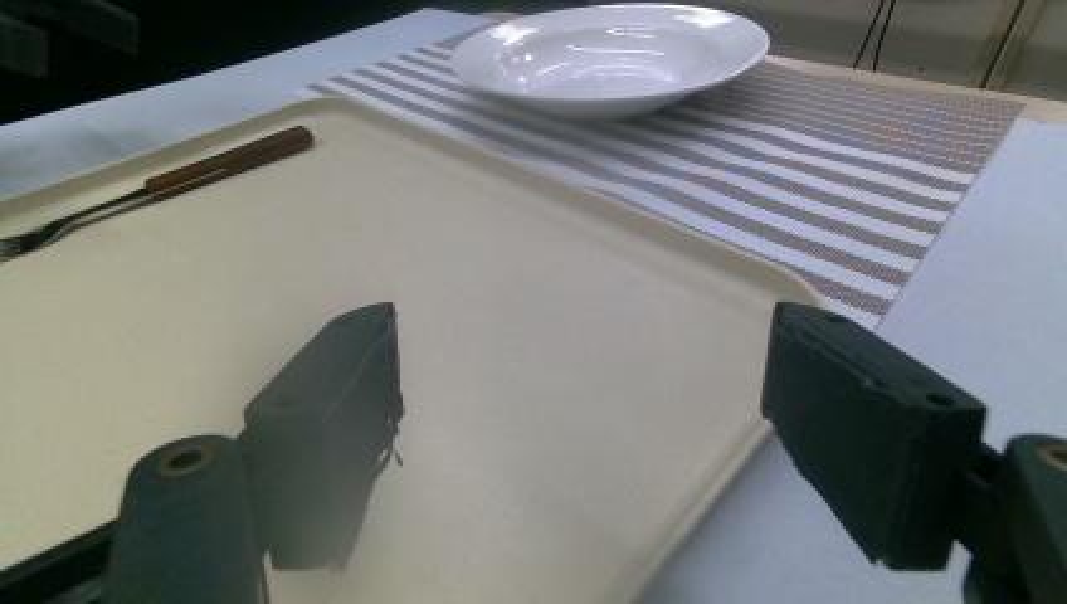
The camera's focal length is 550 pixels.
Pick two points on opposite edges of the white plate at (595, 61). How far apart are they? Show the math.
Physical size ~ 19.6 cm
Edges: (451, 61), (758, 61)
Size in the image = 758 - 451 = 307 px
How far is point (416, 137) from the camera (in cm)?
34.0
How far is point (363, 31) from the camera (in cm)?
58.5
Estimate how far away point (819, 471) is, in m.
0.083
